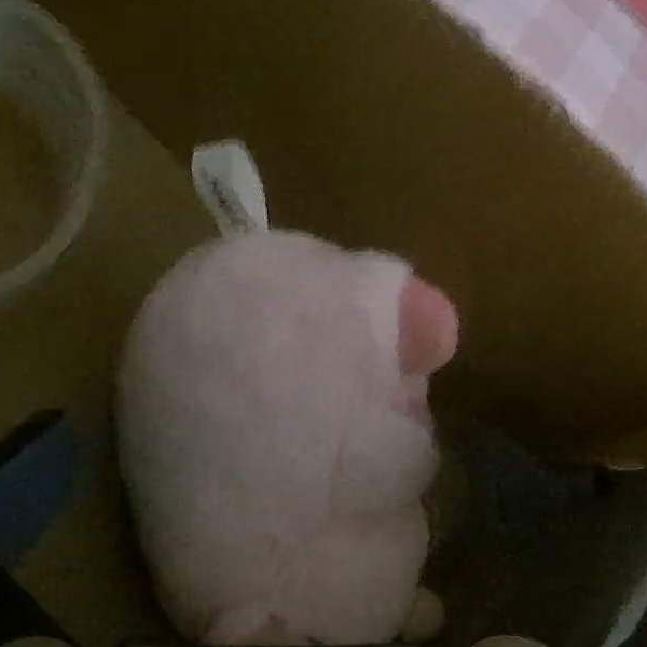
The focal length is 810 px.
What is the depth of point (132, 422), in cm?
17.0
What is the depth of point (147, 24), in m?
0.220
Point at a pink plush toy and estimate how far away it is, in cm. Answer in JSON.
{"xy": [276, 445], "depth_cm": 15.2}
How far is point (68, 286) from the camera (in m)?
0.222
